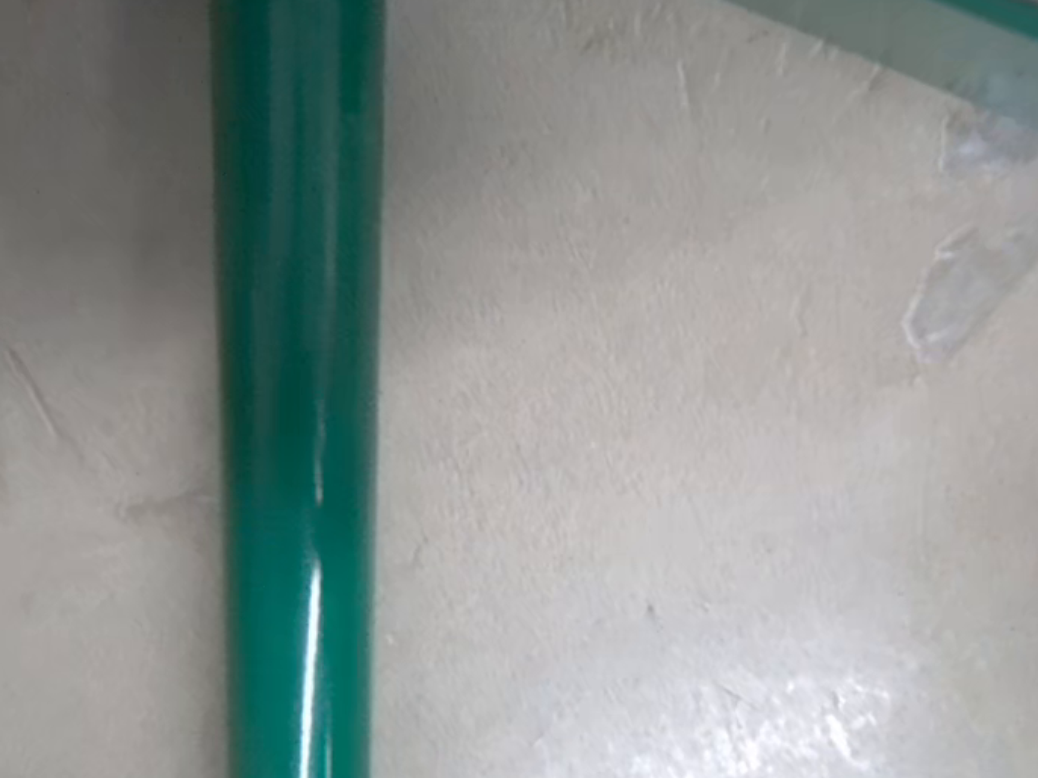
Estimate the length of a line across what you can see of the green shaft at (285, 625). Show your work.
True size ≈ 2.0 cm
Edges: (229, 627), (369, 624)
Size in the image = √((369 − 229)² + (627 − 624)²) = 140 px
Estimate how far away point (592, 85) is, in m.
0.157
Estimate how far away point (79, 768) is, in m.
0.175
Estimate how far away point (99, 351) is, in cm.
15.9
